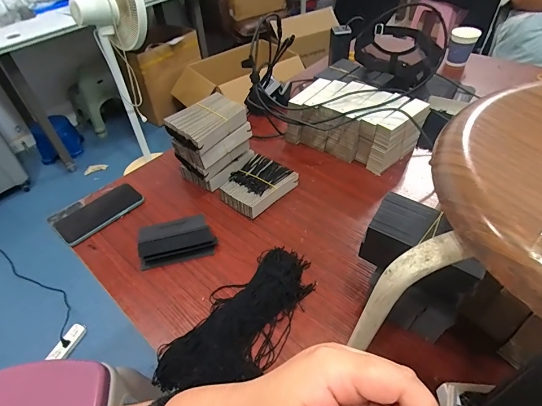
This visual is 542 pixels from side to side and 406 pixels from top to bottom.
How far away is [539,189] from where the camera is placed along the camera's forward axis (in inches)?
9.03

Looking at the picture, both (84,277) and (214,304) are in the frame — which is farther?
(84,277)

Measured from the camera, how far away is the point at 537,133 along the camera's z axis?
0.882ft

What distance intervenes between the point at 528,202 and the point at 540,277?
5.6 cm

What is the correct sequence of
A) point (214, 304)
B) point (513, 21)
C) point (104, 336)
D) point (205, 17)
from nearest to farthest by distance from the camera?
point (214, 304)
point (104, 336)
point (513, 21)
point (205, 17)

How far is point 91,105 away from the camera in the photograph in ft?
6.75

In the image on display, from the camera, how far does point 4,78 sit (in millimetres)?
1572

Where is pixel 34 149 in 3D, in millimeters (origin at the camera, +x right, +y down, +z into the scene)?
(-1621, -366, 2153)

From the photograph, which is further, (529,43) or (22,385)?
(529,43)

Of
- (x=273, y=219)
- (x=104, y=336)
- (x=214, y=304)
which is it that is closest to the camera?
(x=214, y=304)

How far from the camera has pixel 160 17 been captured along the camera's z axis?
7.516 feet

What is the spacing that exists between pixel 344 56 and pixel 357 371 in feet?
3.14

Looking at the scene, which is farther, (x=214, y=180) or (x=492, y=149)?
(x=214, y=180)

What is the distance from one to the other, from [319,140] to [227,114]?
228 mm

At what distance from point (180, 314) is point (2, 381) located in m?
0.51

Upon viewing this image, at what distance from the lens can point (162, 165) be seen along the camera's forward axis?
69.9 cm

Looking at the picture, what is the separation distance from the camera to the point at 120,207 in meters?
0.63

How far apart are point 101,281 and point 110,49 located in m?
1.27

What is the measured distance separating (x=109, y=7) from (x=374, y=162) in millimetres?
1281

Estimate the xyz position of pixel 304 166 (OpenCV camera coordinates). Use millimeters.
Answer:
(70, -80, 723)

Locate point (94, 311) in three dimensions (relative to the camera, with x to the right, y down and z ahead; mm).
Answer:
(-702, 430, 1259)

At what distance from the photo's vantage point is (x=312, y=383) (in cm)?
17.9

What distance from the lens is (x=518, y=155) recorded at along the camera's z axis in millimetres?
253
